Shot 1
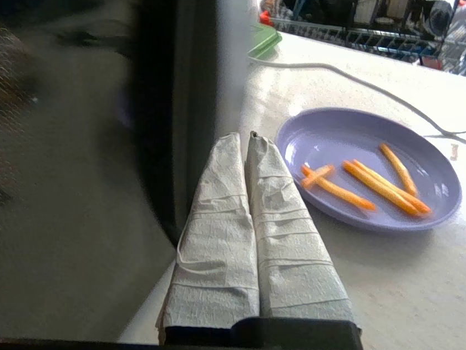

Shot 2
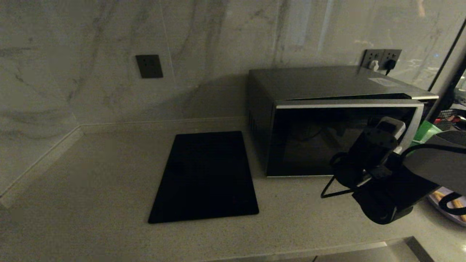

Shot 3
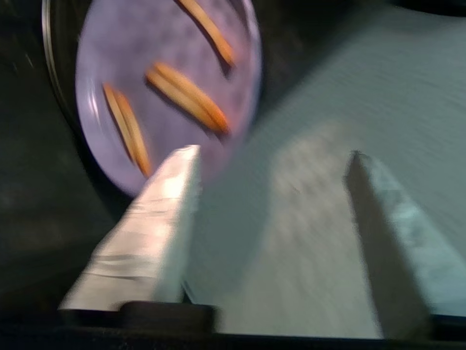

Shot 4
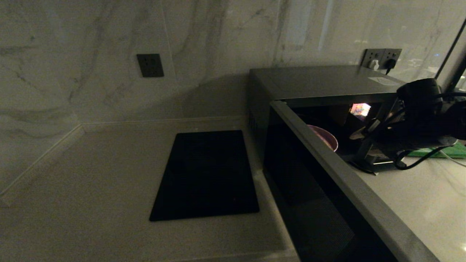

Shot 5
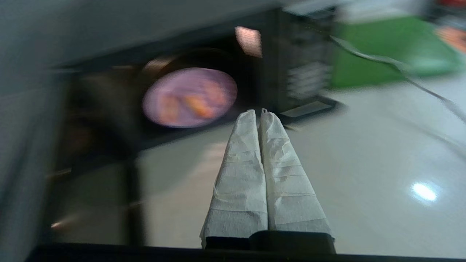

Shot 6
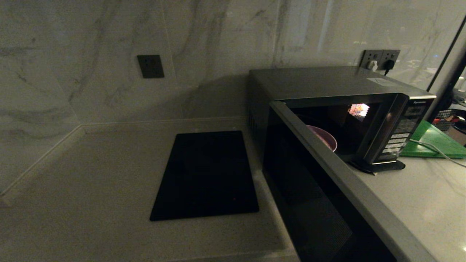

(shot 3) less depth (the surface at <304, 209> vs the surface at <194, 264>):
the surface at <304, 209>
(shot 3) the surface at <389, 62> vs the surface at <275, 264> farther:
the surface at <275, 264>
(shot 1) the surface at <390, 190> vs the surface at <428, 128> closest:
the surface at <390, 190>
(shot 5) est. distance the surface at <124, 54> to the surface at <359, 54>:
57.2 cm
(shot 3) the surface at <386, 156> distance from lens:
22.9 cm
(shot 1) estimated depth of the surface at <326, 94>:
52.0 cm
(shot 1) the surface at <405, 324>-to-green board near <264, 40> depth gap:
28.1 cm
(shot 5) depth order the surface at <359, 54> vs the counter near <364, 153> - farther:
the surface at <359, 54>
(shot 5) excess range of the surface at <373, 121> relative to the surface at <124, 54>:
14.3 cm
